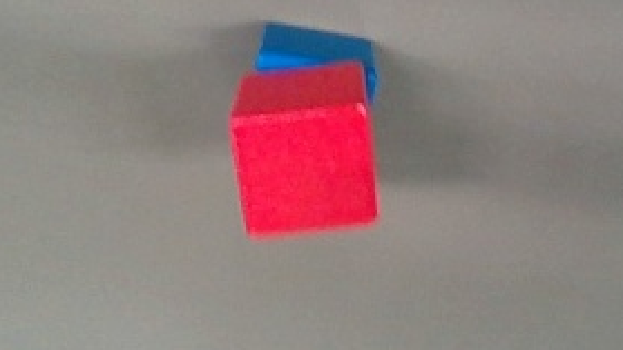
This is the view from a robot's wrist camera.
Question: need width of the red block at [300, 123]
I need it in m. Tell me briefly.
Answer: Measured across, the red block at [300, 123] comes to 0.050 m.

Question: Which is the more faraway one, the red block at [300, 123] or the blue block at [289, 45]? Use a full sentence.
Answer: Of the pair the red block at [300, 123] and the blue block at [289, 45], the one farther out is the blue block.

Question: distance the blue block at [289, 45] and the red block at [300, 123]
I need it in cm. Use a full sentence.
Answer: The distance separating the blue block at [289, 45] and the red block at [300, 123] is roughly 6.8 cm.

